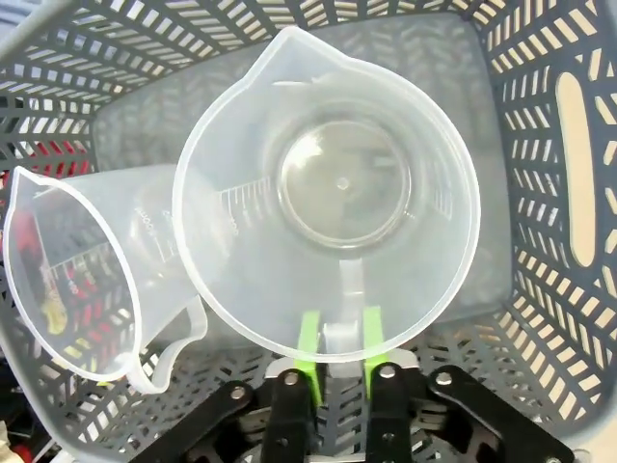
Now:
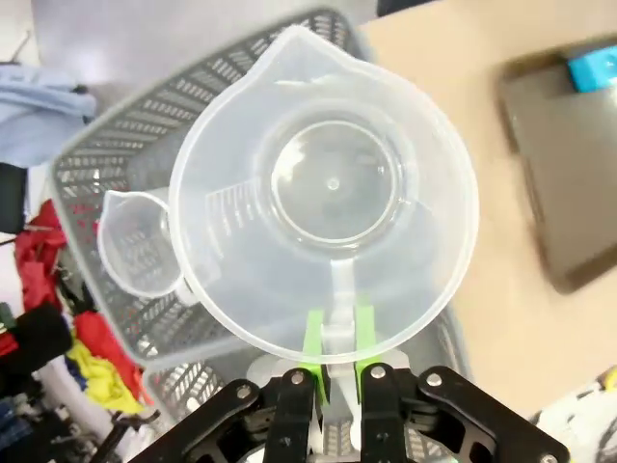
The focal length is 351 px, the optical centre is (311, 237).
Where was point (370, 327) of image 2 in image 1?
moved
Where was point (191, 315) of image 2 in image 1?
hidden
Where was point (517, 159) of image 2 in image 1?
out of view
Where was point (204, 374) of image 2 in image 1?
hidden
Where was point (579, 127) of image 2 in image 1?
out of view
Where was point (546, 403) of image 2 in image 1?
out of view
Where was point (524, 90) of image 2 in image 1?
out of view
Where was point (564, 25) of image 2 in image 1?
out of view
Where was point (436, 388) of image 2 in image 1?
on the gripper
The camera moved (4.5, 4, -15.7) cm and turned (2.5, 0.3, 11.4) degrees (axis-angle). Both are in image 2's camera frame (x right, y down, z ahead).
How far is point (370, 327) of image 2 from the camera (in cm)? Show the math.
Match in image 1: it moved, so can't triangulate
Depth by eye ≈ 12.5 cm
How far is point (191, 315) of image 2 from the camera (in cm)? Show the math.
Match in image 1: hidden, so can't triangulate
Depth by eye ≈ 39.8 cm
